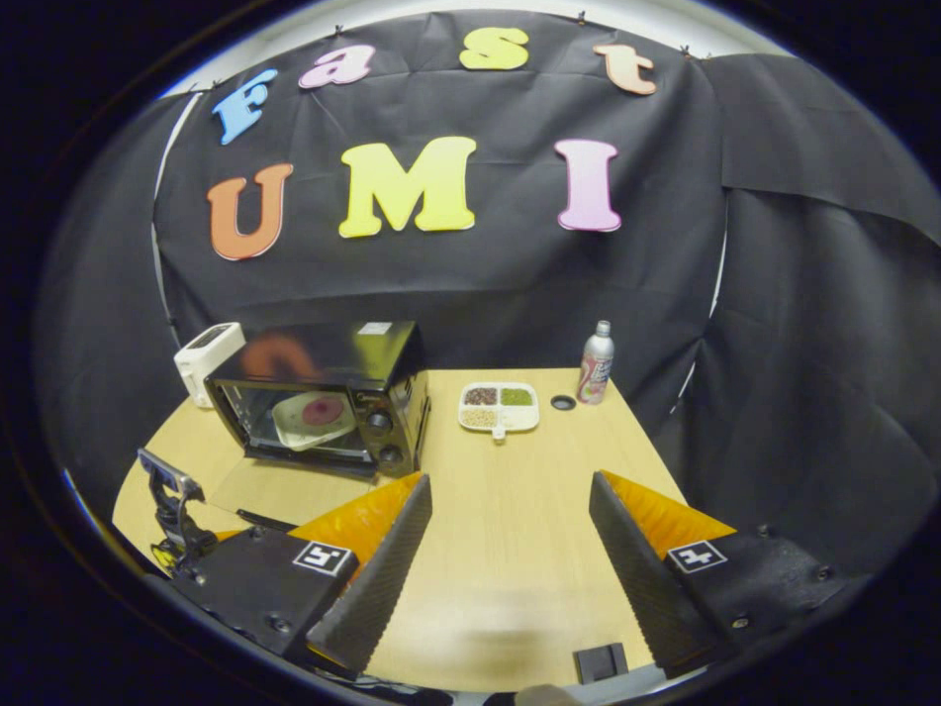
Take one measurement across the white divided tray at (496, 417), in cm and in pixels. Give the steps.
Physical size ≈ 15.2 cm
Opposite edges: (458, 411), (537, 411)
Size in the image = 537 − 458 = 79 px
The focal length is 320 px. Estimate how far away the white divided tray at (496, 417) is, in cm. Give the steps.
Distance from the camera = focal length × physical size / size in the image = 320 × 15.2 / 79 = 61.6 cm
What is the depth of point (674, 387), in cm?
91.5
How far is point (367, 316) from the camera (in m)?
0.761
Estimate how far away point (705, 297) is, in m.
0.770
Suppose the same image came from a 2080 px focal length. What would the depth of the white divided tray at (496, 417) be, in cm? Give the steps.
Distance from the camera = focal length × physical size / size in the image = 2080 × 15.2 / 79 = 400.2 cm
